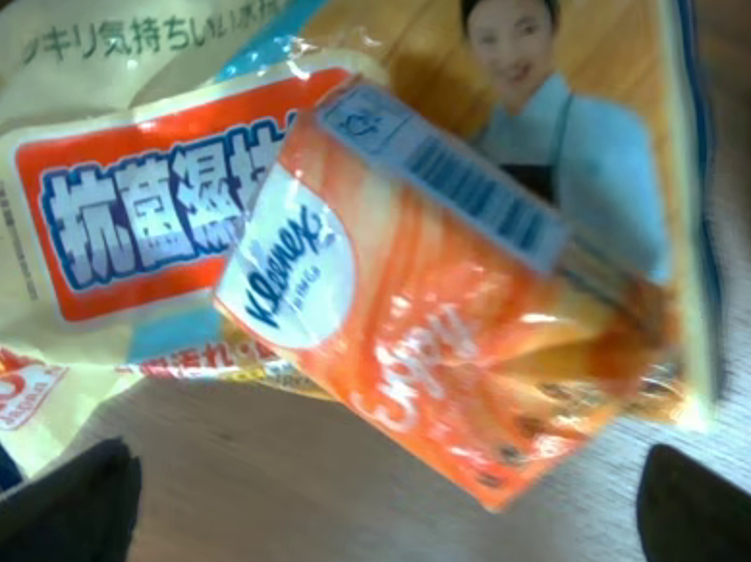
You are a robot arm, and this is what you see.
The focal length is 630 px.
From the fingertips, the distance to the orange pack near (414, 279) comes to 3.1 cm.
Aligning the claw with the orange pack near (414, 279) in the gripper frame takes 0.5 cm to the right and 2.2 cm up.
